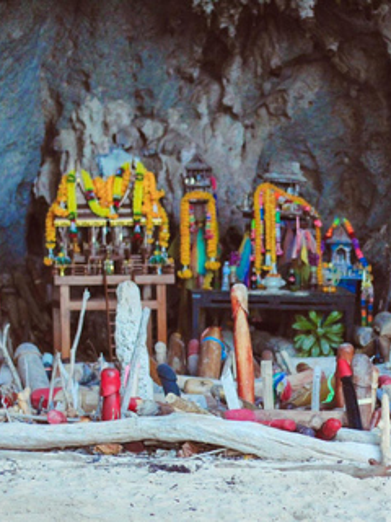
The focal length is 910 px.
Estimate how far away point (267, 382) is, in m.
7.248
